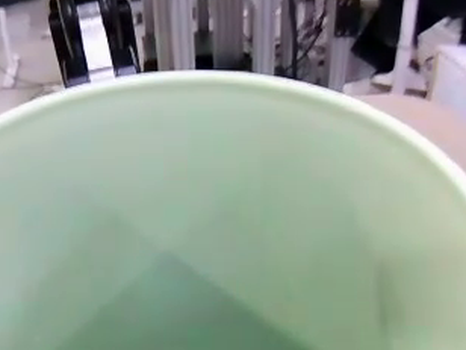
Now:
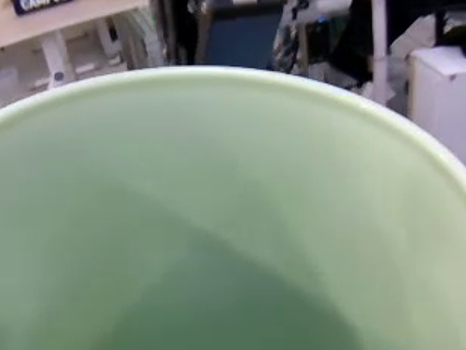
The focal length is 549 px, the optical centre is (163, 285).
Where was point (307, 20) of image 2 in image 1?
out of view
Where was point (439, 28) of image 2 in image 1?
out of view
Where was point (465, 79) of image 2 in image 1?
out of view
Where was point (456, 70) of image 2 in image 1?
out of view
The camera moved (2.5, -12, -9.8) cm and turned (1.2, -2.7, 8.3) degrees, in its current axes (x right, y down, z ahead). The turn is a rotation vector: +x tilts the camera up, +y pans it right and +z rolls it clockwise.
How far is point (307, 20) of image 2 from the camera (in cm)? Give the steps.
Same point in image 1: out of view, so can't triangulate
Depth by eye ≈ 165.2 cm
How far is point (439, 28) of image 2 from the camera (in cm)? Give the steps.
Same point in image 1: out of view, so can't triangulate
Depth by eye ≈ 213.6 cm
